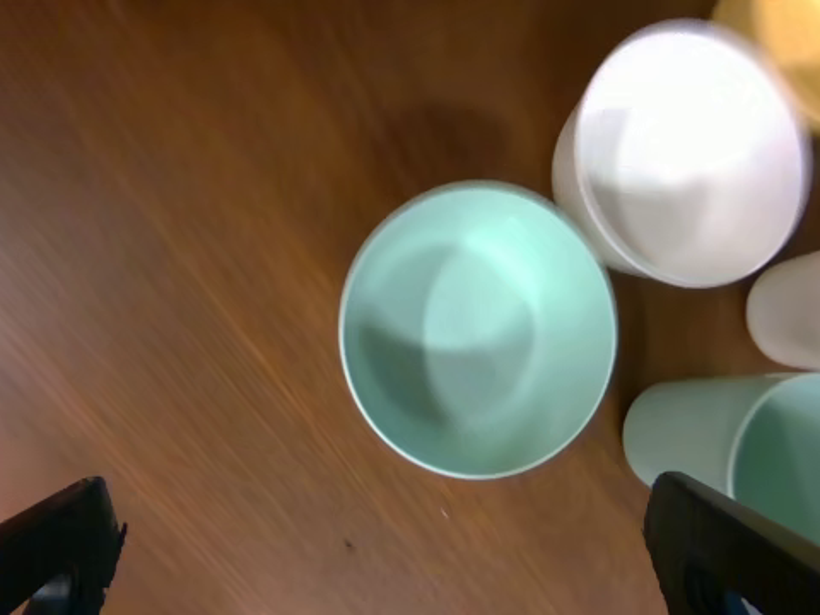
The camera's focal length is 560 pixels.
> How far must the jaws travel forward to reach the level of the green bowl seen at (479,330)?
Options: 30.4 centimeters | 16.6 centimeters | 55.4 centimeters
16.6 centimeters
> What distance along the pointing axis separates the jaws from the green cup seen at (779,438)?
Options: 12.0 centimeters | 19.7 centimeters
12.0 centimeters
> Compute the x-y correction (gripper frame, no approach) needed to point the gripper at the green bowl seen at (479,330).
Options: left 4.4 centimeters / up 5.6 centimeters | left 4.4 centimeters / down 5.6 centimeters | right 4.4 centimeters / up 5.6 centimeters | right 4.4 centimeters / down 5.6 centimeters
right 4.4 centimeters / down 5.6 centimeters
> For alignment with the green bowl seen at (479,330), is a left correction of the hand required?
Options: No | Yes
No
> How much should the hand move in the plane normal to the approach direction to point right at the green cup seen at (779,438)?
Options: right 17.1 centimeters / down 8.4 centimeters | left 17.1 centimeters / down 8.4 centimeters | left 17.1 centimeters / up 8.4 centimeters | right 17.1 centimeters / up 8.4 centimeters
right 17.1 centimeters / down 8.4 centimeters
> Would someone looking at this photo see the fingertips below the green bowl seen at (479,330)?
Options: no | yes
yes
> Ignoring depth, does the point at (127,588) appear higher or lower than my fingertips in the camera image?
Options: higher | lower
lower
